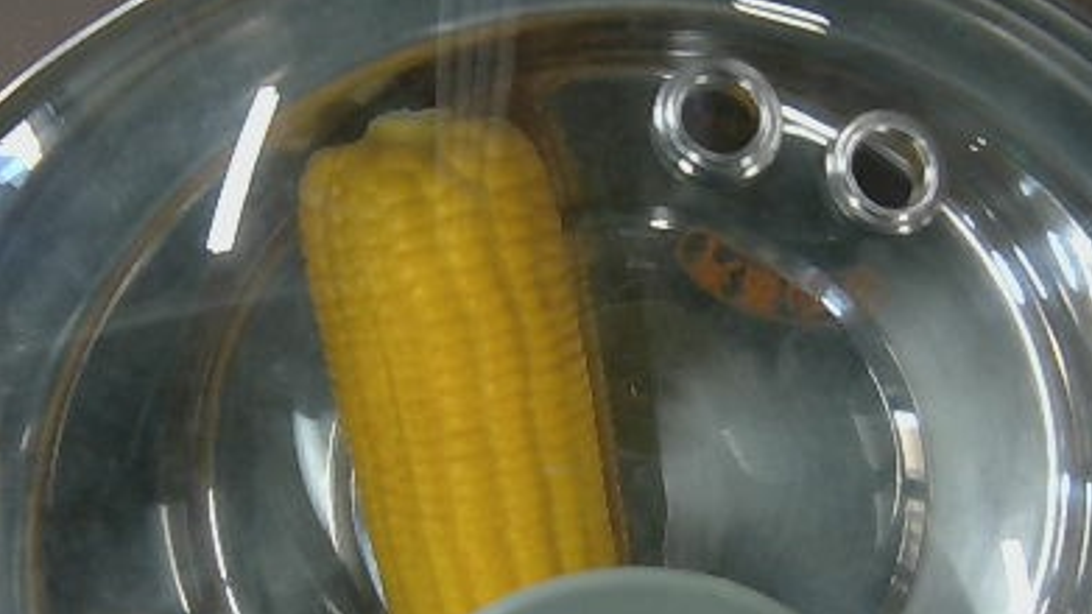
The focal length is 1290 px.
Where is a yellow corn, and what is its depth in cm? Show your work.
Pixel: (442, 272)
Opposite edges: (339, 401), (581, 343)
Span in pixels = sqrt((581 - 339)**2 + (401 - 343)**2) = 249 px
Real span ~ 4.8 cm
Distance from the camera = focal length * real span / span in pixels = 1290 * 4.8 / 249 = 24.9 cm
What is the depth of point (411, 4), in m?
0.19
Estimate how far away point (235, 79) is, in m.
0.20
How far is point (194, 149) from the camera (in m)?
0.20
